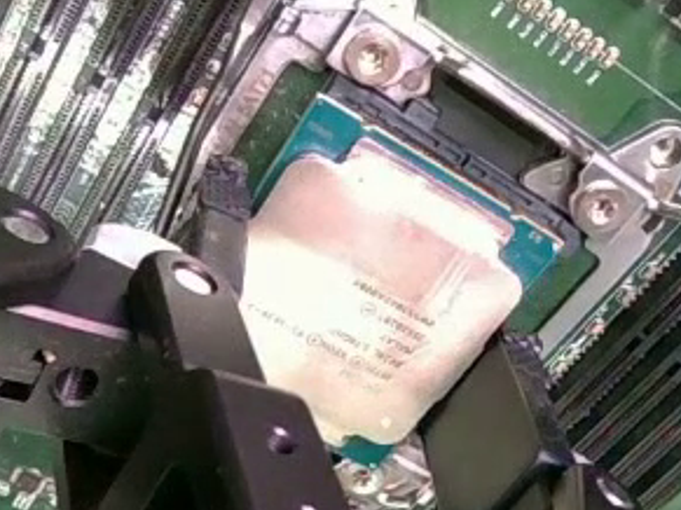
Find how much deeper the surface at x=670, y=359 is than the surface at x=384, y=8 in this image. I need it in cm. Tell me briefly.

2.9 centimeters farther.

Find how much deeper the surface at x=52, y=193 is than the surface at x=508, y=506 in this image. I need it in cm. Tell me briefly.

3.1 centimeters farther.

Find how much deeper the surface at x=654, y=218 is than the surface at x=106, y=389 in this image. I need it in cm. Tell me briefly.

5.9 centimeters farther.

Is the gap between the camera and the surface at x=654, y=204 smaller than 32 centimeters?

yes

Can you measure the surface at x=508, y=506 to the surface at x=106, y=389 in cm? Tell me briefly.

5.8 centimeters

